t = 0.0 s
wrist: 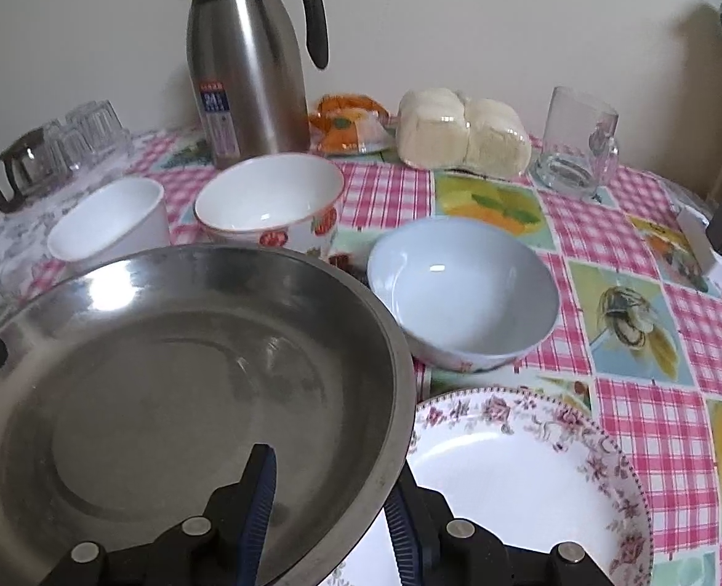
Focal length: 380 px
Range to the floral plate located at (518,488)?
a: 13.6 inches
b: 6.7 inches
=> b
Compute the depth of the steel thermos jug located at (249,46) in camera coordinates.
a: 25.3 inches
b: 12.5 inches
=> b
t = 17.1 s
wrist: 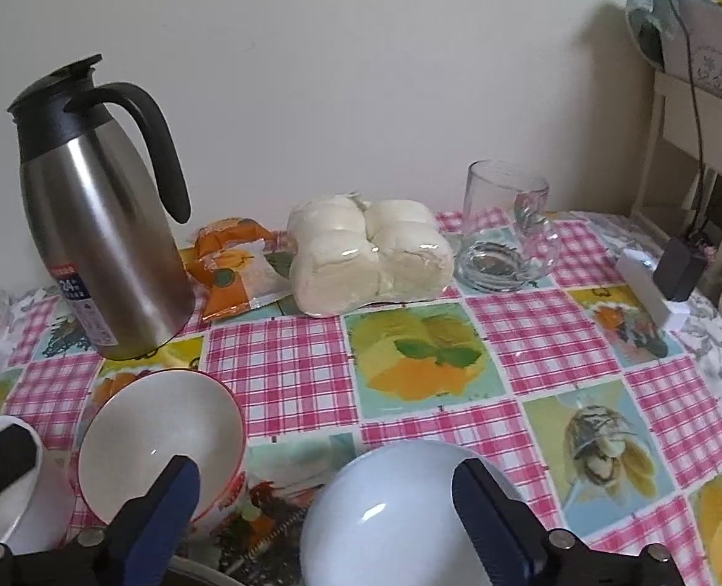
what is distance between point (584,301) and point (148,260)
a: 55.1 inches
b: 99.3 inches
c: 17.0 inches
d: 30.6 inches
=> c
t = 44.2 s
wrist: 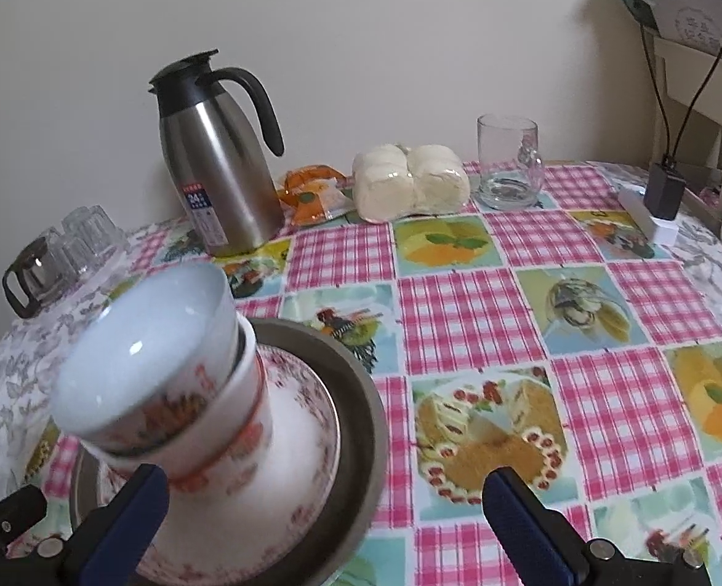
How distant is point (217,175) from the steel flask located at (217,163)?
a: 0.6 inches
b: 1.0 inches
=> a
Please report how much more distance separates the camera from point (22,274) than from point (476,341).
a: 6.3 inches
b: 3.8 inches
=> a
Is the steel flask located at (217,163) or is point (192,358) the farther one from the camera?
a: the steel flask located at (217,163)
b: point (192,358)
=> a
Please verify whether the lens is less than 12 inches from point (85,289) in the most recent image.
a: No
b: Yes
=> a
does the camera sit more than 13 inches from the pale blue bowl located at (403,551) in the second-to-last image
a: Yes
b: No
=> b
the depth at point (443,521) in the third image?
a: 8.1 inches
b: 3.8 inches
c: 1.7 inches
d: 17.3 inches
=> a
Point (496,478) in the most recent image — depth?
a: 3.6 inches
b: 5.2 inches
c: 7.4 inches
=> a
